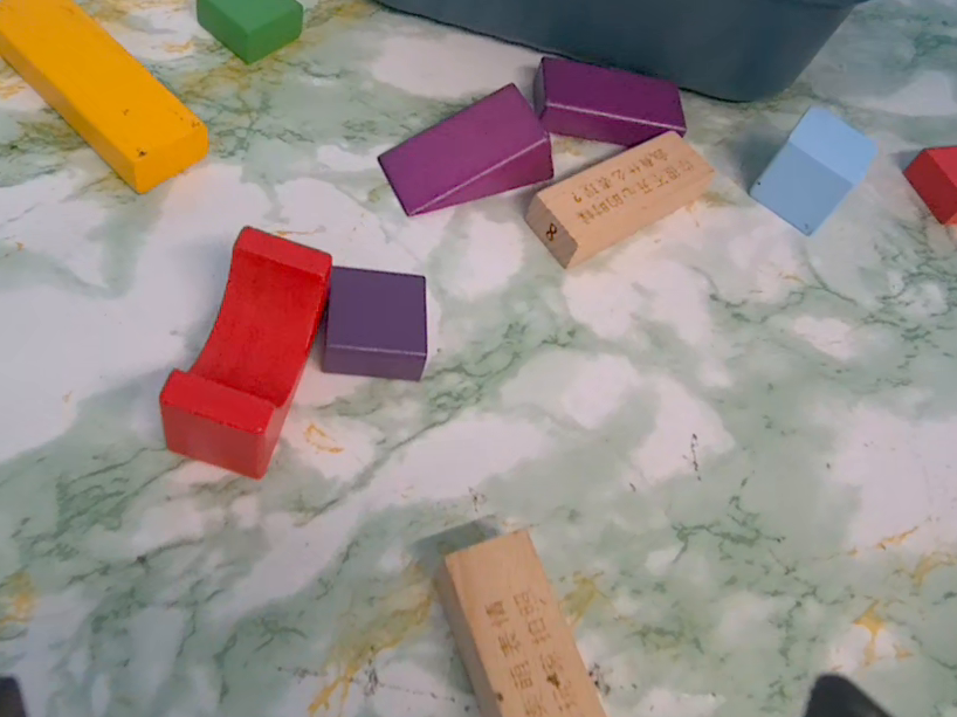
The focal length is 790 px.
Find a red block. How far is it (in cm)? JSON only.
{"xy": [225, 400], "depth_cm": 20.0}
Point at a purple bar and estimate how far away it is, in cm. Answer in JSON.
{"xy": [482, 152], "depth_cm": 28.9}
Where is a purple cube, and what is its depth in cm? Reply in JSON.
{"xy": [373, 323], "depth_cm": 23.7}
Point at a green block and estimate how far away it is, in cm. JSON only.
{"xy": [248, 11], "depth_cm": 30.9}
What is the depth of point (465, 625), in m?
0.195
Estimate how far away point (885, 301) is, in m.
0.304
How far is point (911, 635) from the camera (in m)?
0.228
